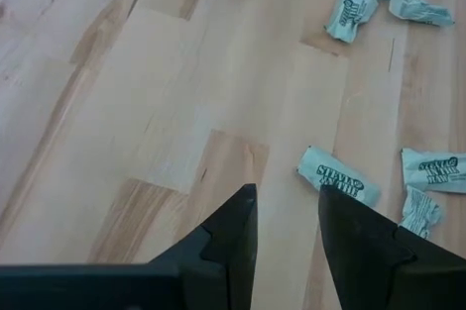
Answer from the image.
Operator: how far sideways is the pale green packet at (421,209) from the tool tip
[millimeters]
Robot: 100 millimeters right
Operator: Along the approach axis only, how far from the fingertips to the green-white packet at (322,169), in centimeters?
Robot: ~10.4 centimeters
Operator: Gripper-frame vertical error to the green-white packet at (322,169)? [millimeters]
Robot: 37 millimeters down
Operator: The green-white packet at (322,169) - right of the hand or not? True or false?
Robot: True
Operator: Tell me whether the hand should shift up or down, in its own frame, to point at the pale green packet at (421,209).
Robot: Down
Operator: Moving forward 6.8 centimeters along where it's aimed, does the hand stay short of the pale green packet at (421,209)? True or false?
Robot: True
